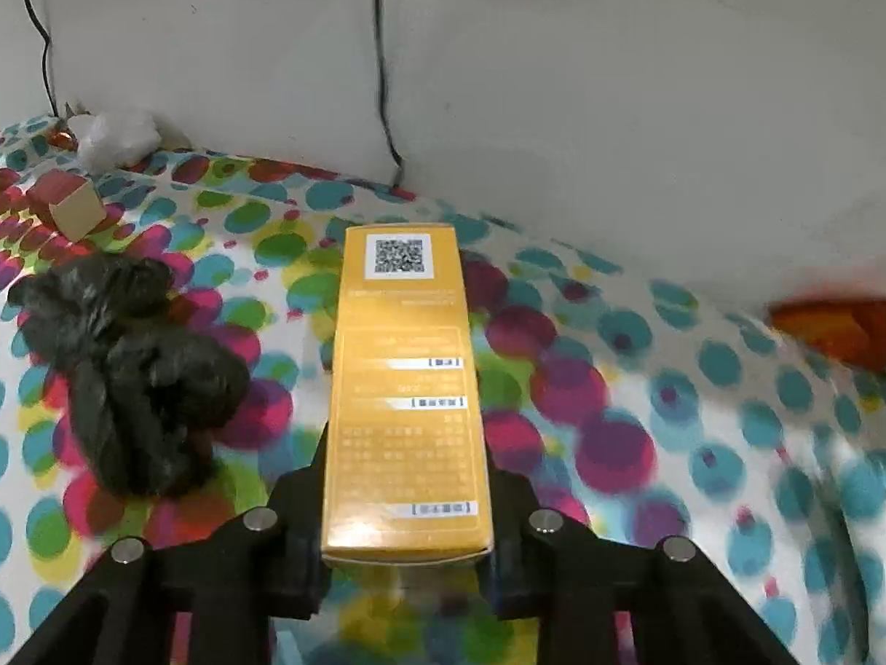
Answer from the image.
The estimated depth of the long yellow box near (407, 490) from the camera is 7.1 cm.
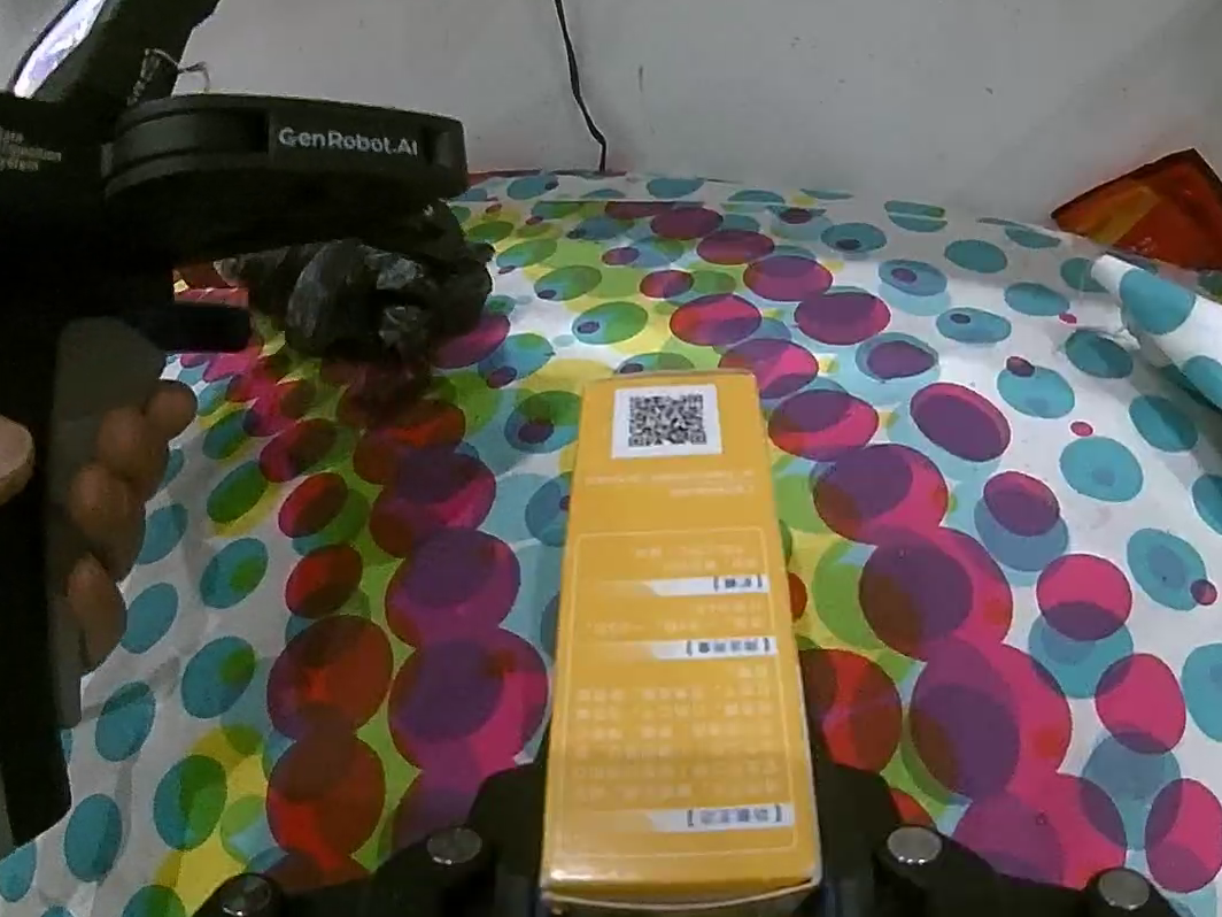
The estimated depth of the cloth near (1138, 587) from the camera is 13.8 cm.
